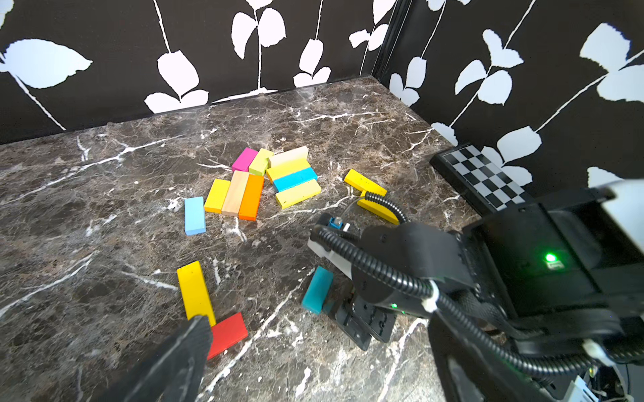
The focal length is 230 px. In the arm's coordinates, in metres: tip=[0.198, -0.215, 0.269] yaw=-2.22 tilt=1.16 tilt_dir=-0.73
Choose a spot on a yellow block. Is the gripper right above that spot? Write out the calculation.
Yellow block: pixel (198, 305)
Where the gripper would land: (280, 368)
Gap right in the picture ≈ -0.117 m
Gap up in the picture ≈ 0.062 m
Picture right, in the arm's axes = (cos(yaw), sin(yaw)) = (cos(-2.22), sin(-2.22)) = (-0.605, -0.797)
Picture up, in the arm's axes = (-sin(yaw), cos(yaw)) = (0.797, -0.605)
Move = gap right * picture right + gap up * picture up = -0.117 * (-0.605, -0.797) + 0.062 * (0.797, -0.605) = (0.120, 0.056) m
Goal = tip + move = (0.198, -0.215) + (0.120, 0.056) = (0.318, -0.159) m
Length of the move = sqrt(0.120^2 + 0.056^2) = 0.132 m
Lined up (within 0.02 m)? 0.132 >= 0.02, so no
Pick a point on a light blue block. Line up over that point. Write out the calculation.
Light blue block: pixel (193, 204)
Where the gripper would land: (280, 368)
Gap right in the picture ≈ -0.171 m
Gap up in the picture ≈ 0.210 m
Picture right, in the arm's axes = (cos(yaw), sin(yaw)) = (cos(-2.22), sin(-2.22)) = (-0.605, -0.797)
Picture up, in the arm's axes = (-sin(yaw), cos(yaw)) = (0.797, -0.605)
Move = gap right * picture right + gap up * picture up = -0.171 * (-0.605, -0.797) + 0.210 * (0.797, -0.605) = (0.271, 0.009) m
Goal = tip + move = (0.198, -0.215) + (0.271, 0.009) = (0.469, -0.206) m
Length of the move = sqrt(0.271^2 + 0.009^2) = 0.271 m
Lined up already (within 0.02 m)? 0.271 >= 0.02, so no
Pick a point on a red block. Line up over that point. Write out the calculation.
Red block: pixel (229, 331)
Where the gripper would land: (280, 368)
Gap right in the picture ≈ -0.070 m
Gap up in the picture ≈ 0.035 m
Picture right, in the arm's axes = (cos(yaw), sin(yaw)) = (cos(-2.22), sin(-2.22)) = (-0.605, -0.797)
Picture up, in the arm's axes = (-sin(yaw), cos(yaw)) = (0.797, -0.605)
Move = gap right * picture right + gap up * picture up = -0.070 * (-0.605, -0.797) + 0.035 * (0.797, -0.605) = (0.070, 0.035) m
Goal = tip + move = (0.198, -0.215) + (0.070, 0.035) = (0.268, -0.180) m
Length of the move = sqrt(0.070^2 + 0.035^2) = 0.078 m
Lined up already (within 0.02 m)? 0.078 >= 0.02, so no
